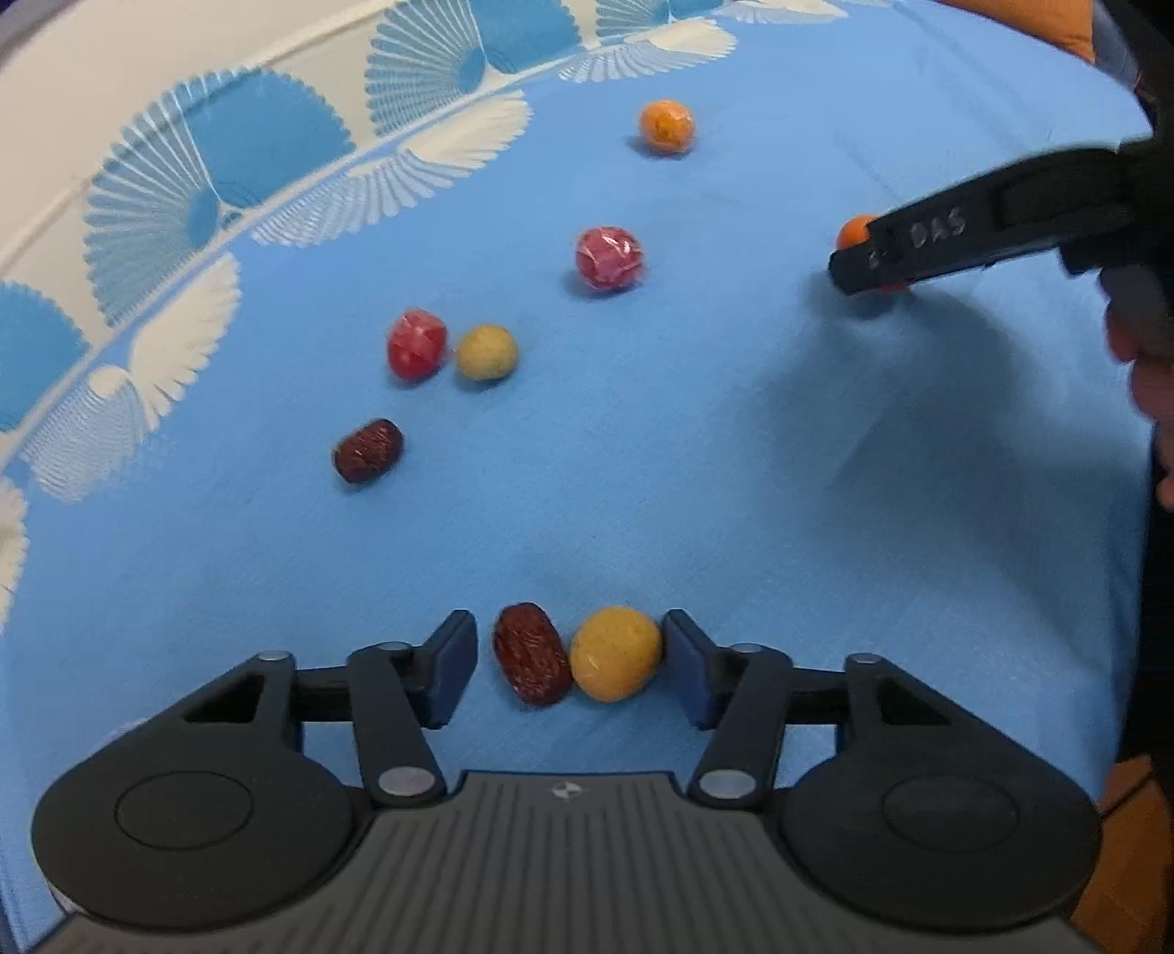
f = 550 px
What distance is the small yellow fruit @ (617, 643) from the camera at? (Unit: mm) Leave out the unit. 141
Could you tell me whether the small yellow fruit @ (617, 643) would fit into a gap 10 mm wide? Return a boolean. False
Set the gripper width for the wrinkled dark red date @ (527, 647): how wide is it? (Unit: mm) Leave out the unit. 21
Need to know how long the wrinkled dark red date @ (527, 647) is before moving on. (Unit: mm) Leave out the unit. 33
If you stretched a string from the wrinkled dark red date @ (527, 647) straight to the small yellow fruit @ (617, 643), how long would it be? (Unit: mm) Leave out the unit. 33
